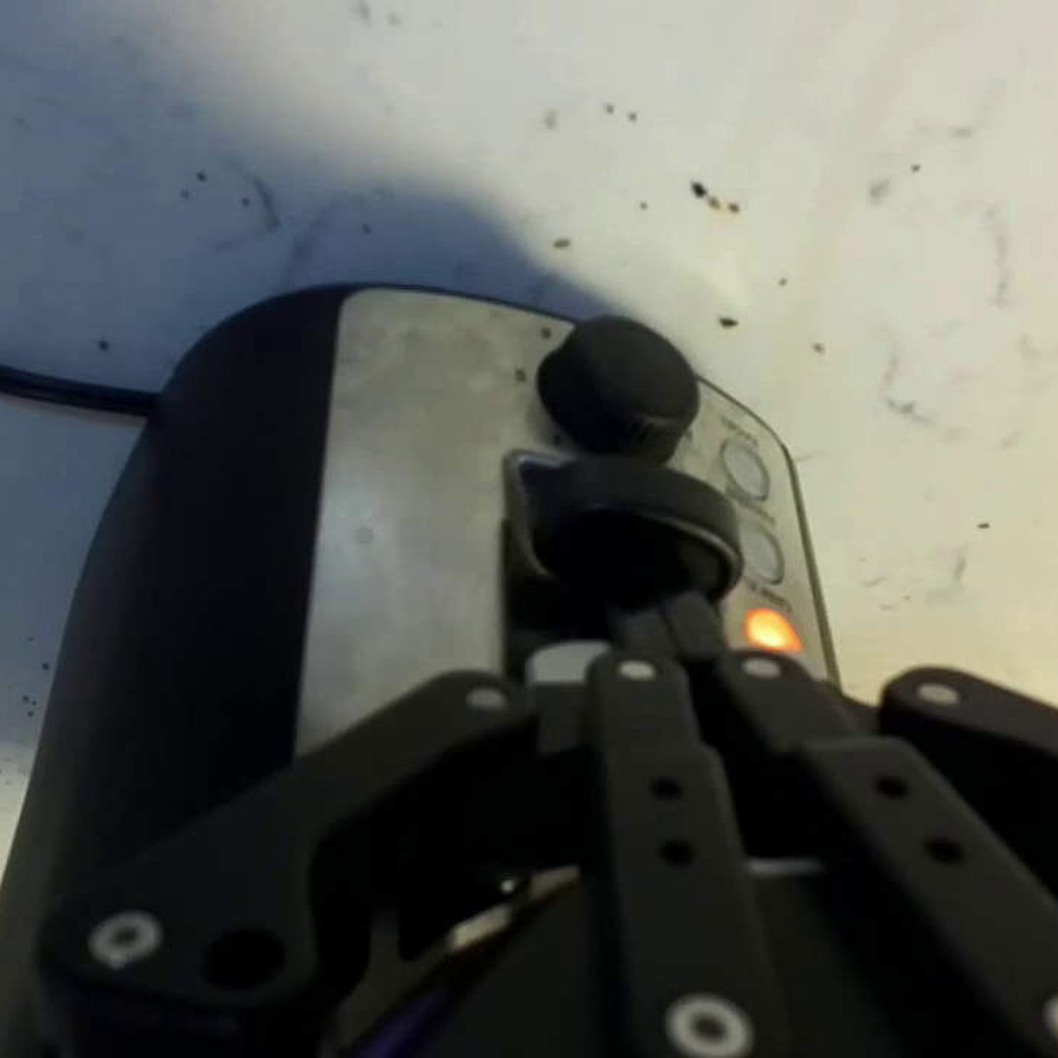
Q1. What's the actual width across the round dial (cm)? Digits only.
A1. 2.7

